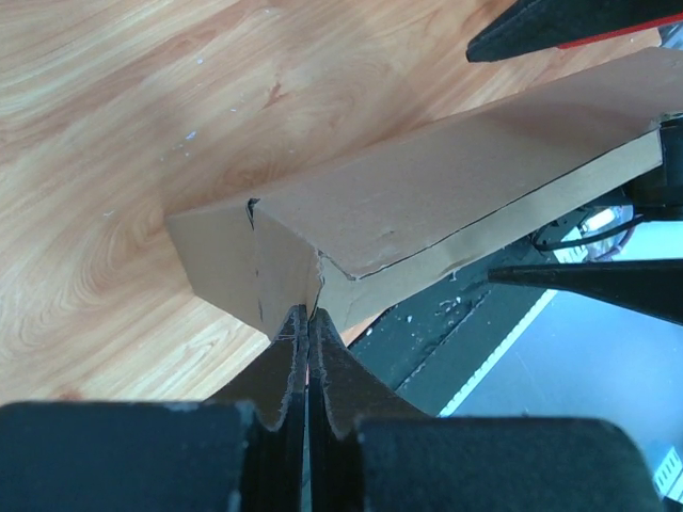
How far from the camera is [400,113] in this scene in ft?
1.359

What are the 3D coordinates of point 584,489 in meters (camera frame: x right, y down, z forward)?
(0.016, 0.015, 0.031)

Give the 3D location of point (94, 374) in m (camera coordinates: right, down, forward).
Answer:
(-0.167, 0.080, 0.298)

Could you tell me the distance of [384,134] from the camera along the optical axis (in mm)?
407

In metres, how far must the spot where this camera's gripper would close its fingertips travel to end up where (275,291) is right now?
0.018

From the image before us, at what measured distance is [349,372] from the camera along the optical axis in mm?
91

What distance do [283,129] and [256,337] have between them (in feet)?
0.537

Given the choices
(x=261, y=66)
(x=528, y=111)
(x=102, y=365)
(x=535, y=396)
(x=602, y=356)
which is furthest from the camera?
(x=602, y=356)

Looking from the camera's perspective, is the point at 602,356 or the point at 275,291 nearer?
the point at 275,291

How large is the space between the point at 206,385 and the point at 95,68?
232mm

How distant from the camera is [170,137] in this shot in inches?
12.47

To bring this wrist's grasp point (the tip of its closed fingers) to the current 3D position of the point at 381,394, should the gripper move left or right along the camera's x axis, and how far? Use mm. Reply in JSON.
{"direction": "right", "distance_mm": 18}

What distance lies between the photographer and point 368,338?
1.326ft

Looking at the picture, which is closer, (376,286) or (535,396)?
(376,286)

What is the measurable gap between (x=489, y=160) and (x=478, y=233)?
1.57 inches

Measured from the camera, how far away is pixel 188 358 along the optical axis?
0.329 m

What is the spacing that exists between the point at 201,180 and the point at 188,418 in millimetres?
318

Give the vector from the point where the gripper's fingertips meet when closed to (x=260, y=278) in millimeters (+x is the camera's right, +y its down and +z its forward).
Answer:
(-19, -10, 23)

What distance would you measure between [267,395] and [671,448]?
0.790 metres

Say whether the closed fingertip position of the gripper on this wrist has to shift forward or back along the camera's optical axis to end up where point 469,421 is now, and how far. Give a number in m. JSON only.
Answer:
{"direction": "back", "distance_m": 0.115}

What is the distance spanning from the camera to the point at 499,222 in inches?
6.06

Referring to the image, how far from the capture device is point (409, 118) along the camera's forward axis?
1.375 feet

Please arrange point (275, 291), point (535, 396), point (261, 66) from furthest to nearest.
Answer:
point (535, 396) → point (261, 66) → point (275, 291)

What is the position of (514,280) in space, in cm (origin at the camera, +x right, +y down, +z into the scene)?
(6.4, 0.9, 17.5)

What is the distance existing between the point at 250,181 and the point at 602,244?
430mm

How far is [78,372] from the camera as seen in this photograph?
293mm

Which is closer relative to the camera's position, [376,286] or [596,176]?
[376,286]
